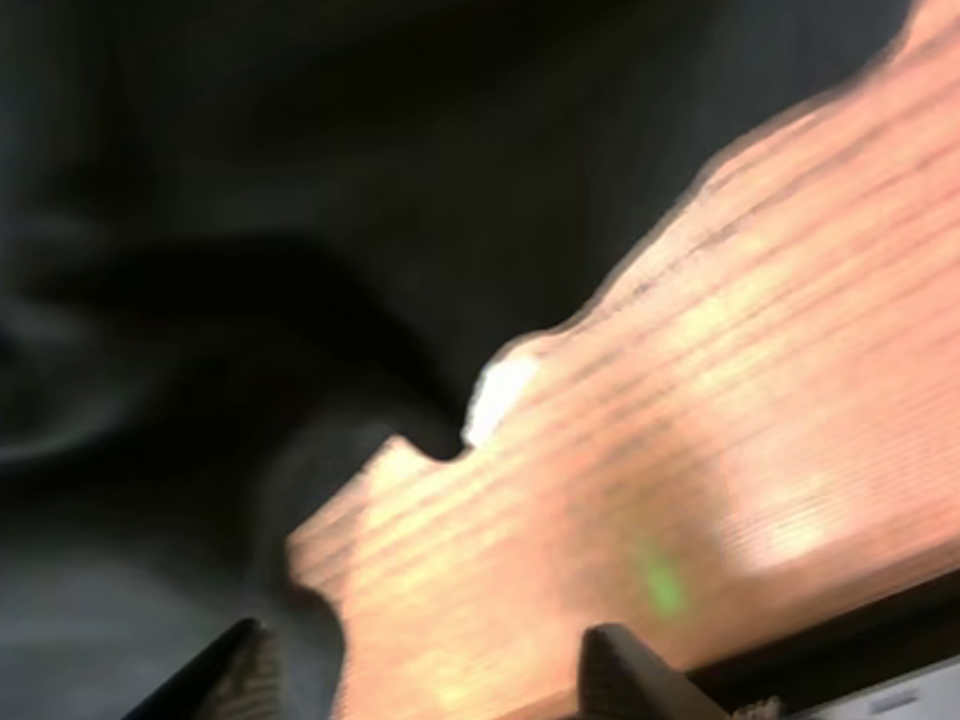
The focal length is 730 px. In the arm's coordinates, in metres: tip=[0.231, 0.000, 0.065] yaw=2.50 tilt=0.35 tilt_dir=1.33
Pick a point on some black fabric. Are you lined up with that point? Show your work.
Black fabric: pixel (146, 236)
Where the gripper would land: (378, 331)
Gap right in the picture ≈ -0.040 m
Gap up in the picture ≈ 0.021 m
Picture right, in the arm's axes = (cos(yaw), sin(yaw)) = (cos(2.50), sin(2.50)) = (-0.801, 0.598)
Picture up, in the arm's axes = (-sin(yaw), cos(yaw)) = (-0.598, -0.801)
Move = gap right * picture right + gap up * picture up = -0.040 * (-0.801, 0.598) + 0.021 * (-0.598, -0.801) = (0.019, -0.041) m
Target = tip + move = (0.231, 0.000) + (0.019, -0.041) = (0.250, -0.041) m
Length of the move = sqrt(0.019^2 + (-0.041)^2) = 0.045 m
Lined up (within 0.02 m)? 0.045 >= 0.02, so no
